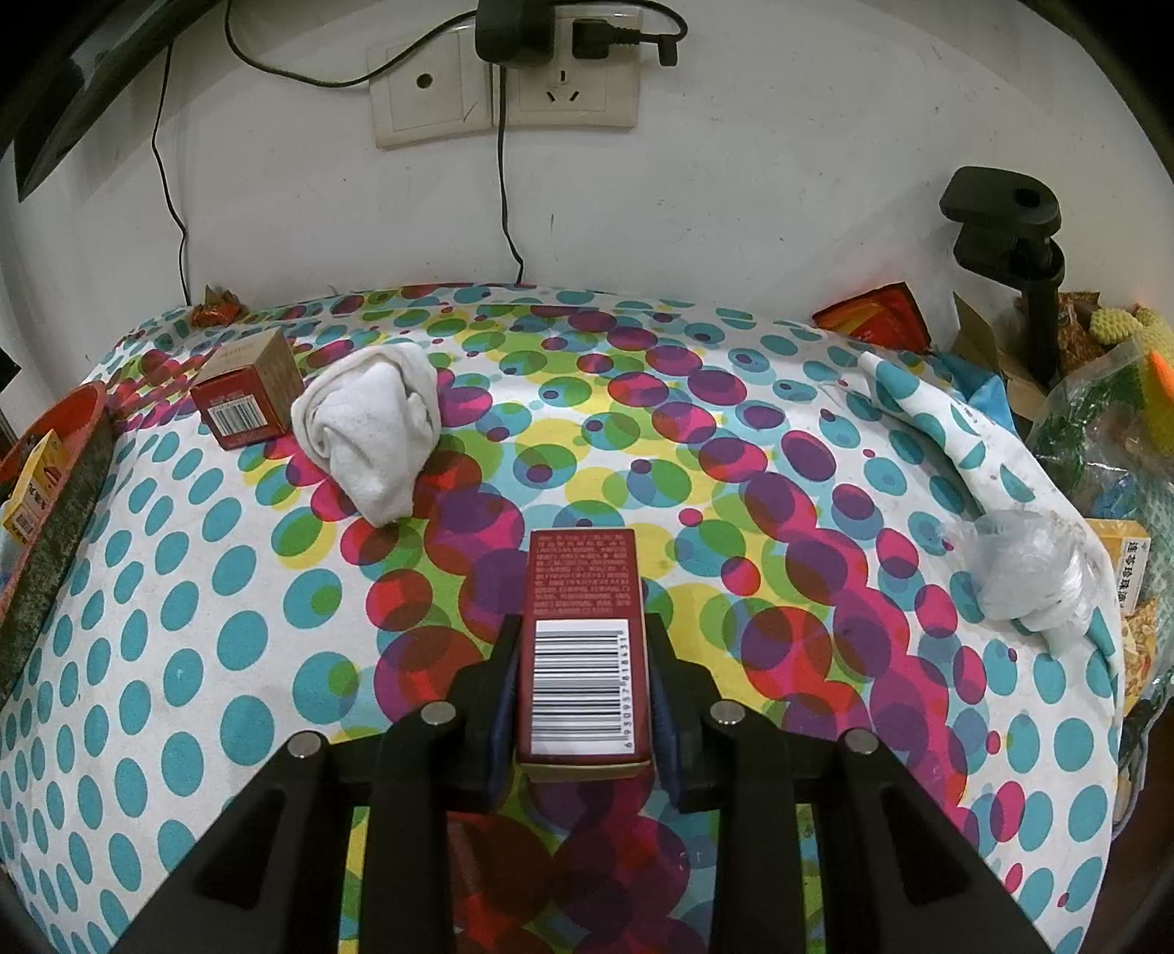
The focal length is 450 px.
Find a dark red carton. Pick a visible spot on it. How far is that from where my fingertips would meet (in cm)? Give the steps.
Where the fingertips would meet: pixel (583, 631), depth: about 12.9 cm
Dark red carton: pixel (582, 638), depth: about 9.8 cm
Forward = object depth - fingertip depth = 9.8 - 12.9 = -3.1 cm
Right of the fingertips: about 0.0 cm
Down from the fingertips: about -0.7 cm
Straight-line distance = sqrt(forward^2 + right^2 + down^2) = sqrt((-3.1)^2 + 0.0^2 + (-0.7)^2) = 3.2 cm
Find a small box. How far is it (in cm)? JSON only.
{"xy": [249, 396], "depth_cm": 16.8}
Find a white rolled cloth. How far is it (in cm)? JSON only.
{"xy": [370, 434], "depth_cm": 13.2}
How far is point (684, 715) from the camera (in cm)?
7.6
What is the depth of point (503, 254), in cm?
27.1
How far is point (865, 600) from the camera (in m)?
0.133
